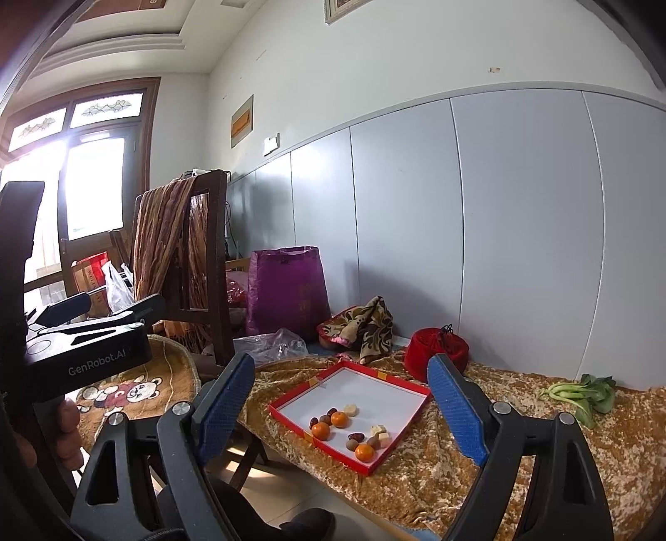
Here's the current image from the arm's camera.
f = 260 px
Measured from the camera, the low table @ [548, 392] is 43.5 cm away.
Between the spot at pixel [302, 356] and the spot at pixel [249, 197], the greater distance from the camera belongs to the spot at pixel [249, 197].
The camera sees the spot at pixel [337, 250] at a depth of 96.8 cm.
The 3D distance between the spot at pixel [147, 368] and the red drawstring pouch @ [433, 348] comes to 72.2 cm.
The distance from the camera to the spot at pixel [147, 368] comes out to 47.8 cm.
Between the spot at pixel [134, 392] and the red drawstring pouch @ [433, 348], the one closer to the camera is the spot at pixel [134, 392].
